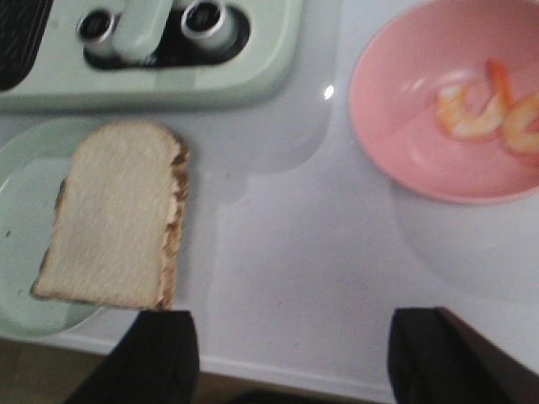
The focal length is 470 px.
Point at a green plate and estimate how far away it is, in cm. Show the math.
Pixel: (21, 178)
Edge pixels: (37, 337), (41, 123)
Size in pixels = √((41 - 37)² + (337 - 123)²) = 214 px
True size ≈ 17.8 cm
Depth = focal length · true size / size in pixels = 470 · 17.8 / 214 = 39.1 cm
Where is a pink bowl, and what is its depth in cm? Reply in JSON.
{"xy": [441, 43], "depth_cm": 29.6}
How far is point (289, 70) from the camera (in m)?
0.37
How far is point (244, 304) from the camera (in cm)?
32.6
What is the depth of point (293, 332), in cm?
31.0
